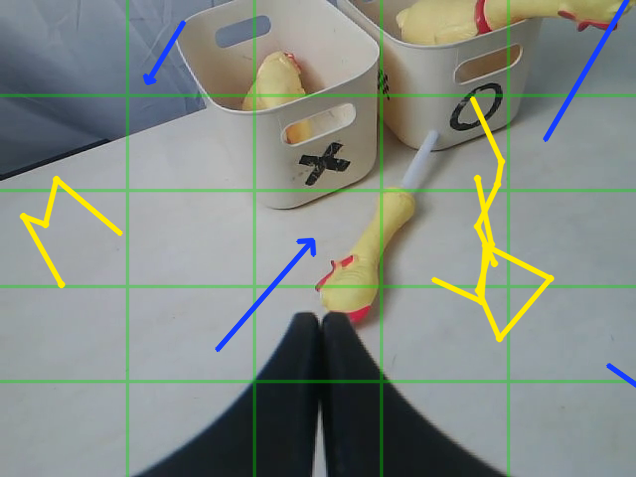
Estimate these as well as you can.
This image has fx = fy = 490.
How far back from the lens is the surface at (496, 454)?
About 36 cm.
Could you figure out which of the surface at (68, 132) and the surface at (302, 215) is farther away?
The surface at (68, 132).
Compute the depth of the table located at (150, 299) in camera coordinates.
About 49 cm.
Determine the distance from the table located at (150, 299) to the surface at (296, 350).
About 44 cm.
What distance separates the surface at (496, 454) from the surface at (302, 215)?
About 29 cm.
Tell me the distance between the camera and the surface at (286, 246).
About 52 cm.
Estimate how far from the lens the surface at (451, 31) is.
About 52 cm.
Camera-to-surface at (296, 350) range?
About 9 cm.
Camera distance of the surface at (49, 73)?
About 78 cm.
